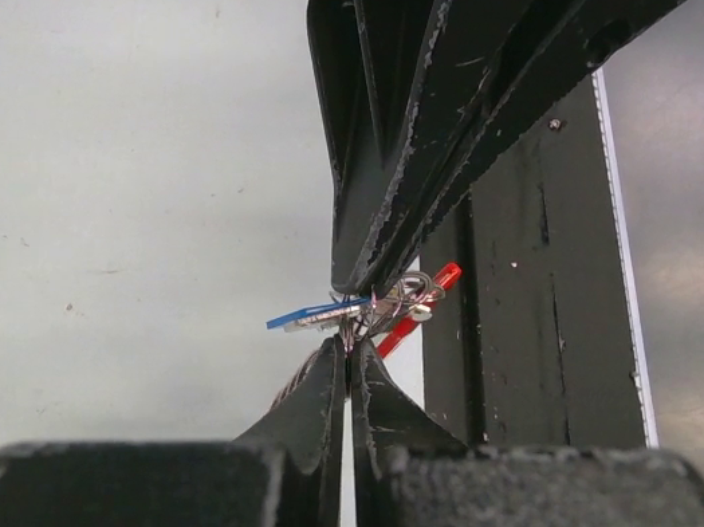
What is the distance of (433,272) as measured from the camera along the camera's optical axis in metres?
0.396

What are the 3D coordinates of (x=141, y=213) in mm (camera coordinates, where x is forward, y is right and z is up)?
(387, -155, 36)

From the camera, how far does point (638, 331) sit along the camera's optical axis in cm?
39.3

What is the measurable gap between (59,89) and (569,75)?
419mm

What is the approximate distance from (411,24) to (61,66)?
0.398m

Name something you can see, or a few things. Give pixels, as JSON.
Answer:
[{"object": "keyring", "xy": [412, 288]}, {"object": "blue-headed key", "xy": [306, 318]}]

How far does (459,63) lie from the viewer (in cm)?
10.7

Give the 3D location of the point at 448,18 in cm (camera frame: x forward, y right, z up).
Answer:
(10.0, 1.8, 4.6)

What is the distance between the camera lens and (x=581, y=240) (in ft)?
1.343

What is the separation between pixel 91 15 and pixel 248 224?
224 millimetres

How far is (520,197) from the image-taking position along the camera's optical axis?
1.364 feet

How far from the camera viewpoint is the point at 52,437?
1.108ft

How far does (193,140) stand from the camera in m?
0.408

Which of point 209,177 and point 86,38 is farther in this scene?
point 86,38

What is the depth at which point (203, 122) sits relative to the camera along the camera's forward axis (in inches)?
16.28

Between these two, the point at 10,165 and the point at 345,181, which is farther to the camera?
the point at 10,165

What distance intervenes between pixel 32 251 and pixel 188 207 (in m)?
0.112
